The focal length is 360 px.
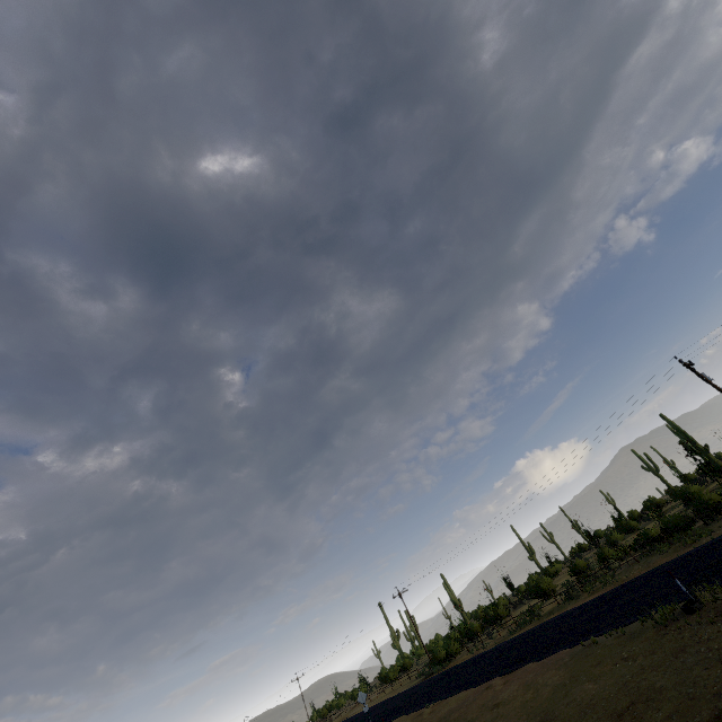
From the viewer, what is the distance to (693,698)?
8.30 m

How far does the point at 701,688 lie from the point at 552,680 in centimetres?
802

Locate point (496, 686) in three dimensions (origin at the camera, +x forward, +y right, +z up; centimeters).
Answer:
(1848, 696, -1666)

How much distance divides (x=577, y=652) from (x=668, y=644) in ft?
18.8

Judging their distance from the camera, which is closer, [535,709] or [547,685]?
[535,709]

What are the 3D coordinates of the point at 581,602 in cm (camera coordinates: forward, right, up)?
(2486, 1519, -1666)

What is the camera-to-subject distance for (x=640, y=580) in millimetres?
20422

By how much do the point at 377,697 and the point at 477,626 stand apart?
20769mm

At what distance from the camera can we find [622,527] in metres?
44.6

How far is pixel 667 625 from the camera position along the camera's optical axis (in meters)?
12.5

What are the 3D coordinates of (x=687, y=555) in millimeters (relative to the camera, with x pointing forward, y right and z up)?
(19203, 17373, -10352)

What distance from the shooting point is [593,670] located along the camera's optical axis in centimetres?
1291

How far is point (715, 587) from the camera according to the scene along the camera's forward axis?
12133 millimetres

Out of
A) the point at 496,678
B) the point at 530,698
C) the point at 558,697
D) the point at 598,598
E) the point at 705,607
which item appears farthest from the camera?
the point at 598,598

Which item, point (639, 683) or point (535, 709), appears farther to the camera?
point (535, 709)

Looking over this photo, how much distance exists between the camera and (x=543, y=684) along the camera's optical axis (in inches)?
582

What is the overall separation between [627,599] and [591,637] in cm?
473

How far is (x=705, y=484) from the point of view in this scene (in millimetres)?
44688

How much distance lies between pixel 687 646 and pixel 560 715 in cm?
447

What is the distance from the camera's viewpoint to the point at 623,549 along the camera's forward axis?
102ft

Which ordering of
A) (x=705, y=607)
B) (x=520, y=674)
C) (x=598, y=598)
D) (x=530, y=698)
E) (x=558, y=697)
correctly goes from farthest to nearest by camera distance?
1. (x=598, y=598)
2. (x=520, y=674)
3. (x=530, y=698)
4. (x=558, y=697)
5. (x=705, y=607)

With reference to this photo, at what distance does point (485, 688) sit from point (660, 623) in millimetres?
11601

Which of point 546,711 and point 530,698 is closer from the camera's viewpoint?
point 546,711
